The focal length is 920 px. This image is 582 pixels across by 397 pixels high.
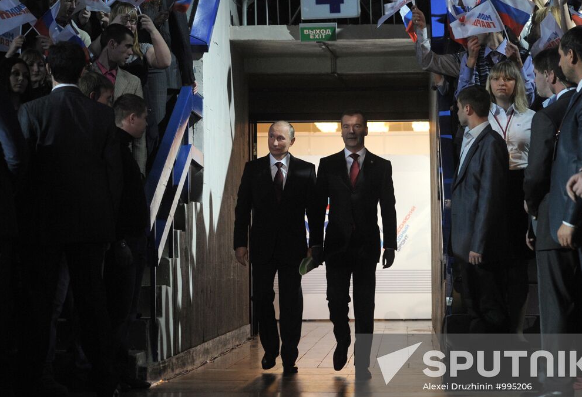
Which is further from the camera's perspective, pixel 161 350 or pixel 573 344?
pixel 161 350

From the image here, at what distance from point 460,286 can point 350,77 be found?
6103mm

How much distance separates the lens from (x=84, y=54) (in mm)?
4469

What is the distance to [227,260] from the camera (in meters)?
9.78

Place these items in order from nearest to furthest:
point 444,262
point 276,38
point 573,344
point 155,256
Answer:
point 573,344 < point 155,256 < point 444,262 < point 276,38

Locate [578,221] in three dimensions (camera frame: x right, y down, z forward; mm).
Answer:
(1239, 100, 3915)

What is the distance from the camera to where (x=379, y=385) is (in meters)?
5.33

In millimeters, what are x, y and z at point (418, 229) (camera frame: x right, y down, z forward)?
(1824, 442, 13098)

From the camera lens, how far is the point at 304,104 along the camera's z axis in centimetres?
1242

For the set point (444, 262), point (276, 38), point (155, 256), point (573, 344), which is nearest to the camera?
point (573, 344)

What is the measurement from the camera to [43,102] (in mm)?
4384

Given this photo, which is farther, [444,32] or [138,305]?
[444,32]

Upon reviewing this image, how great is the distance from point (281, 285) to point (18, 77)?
2274 millimetres

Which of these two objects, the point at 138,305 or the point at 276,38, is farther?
the point at 276,38

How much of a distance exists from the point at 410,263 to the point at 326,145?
2.14m

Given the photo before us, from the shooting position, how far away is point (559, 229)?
3983 mm

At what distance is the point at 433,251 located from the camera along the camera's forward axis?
10.2 meters

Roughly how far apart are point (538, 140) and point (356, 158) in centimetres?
213

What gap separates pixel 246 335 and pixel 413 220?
3.51m

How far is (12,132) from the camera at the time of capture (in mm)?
4022

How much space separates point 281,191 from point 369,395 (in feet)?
7.04

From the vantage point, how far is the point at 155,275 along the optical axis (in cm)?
580

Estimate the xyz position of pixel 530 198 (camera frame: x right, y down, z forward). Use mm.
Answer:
(1145, -1, 4360)
